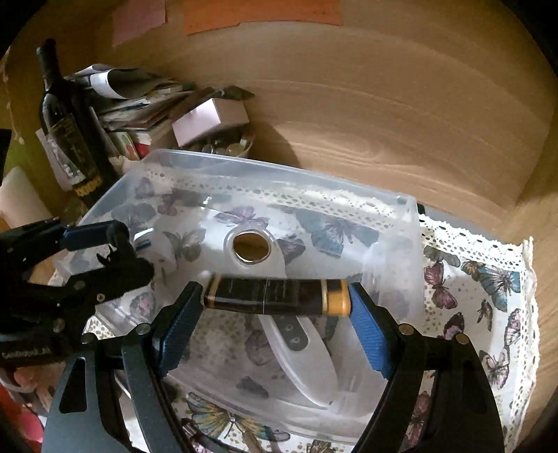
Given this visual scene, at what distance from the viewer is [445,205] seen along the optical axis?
0.238 meters

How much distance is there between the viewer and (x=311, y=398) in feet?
0.353

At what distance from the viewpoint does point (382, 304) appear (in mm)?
159

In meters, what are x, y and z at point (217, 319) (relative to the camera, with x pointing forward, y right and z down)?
(0.158, -0.045, 0.071)

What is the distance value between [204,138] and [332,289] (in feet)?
0.732

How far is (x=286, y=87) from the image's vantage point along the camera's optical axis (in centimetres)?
21.9

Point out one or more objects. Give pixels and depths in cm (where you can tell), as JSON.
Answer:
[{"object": "clear plastic bin", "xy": [400, 251]}, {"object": "white tape roll", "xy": [251, 246], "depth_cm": 15.8}, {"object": "dark wine bottle", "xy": [66, 132]}, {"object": "gold cap", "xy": [339, 298], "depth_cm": 10.3}, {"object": "cloth", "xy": [481, 296]}]

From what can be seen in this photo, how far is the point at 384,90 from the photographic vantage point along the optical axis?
0.177m

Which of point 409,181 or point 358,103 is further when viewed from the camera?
point 409,181

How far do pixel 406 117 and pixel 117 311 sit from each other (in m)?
0.369

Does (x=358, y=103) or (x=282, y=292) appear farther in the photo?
(x=358, y=103)

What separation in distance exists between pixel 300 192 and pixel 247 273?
0.125 metres

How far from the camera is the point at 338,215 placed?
221 millimetres

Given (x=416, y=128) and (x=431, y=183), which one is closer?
(x=416, y=128)

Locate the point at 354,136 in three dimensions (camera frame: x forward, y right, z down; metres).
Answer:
(0.235, 0.100, -0.117)

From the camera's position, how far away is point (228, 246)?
0.520 feet

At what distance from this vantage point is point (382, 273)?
0.179 meters

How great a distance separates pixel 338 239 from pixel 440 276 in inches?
4.74
